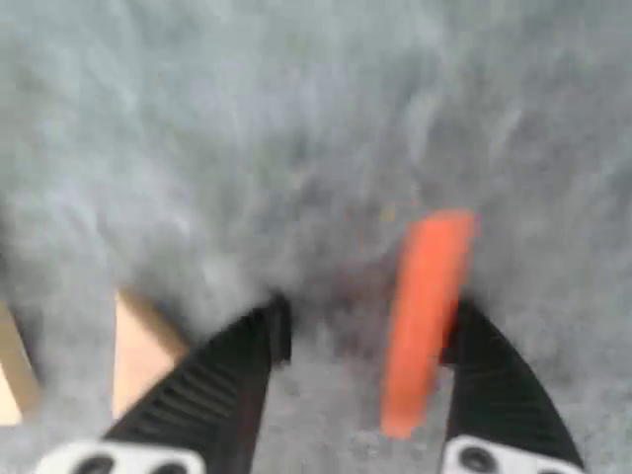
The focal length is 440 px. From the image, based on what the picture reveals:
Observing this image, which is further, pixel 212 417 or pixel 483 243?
pixel 483 243

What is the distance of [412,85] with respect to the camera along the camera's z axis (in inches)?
4.01

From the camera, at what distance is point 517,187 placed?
0.109 meters

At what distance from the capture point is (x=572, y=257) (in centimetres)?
11.5

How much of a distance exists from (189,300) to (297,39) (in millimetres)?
71

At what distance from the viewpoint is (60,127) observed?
0.344 feet

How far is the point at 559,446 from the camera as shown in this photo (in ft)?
0.259

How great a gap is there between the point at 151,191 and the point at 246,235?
25 millimetres

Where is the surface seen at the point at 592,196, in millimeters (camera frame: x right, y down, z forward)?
(66, -10, 110)

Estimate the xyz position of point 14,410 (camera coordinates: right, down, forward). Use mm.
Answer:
(-84, 47, 119)

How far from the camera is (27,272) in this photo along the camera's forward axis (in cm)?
11.7

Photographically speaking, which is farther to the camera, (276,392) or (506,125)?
(276,392)

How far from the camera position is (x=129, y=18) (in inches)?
3.83

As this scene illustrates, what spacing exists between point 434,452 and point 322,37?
0.122 metres

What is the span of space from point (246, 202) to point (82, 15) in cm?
5.4

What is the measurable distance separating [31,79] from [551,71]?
0.118m

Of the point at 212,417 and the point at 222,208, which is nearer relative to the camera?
the point at 212,417

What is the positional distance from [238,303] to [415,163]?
0.193 ft

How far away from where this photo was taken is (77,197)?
0.362 feet

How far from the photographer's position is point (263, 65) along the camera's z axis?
0.101 m

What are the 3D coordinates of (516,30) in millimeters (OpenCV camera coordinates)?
(42, -46, 98)
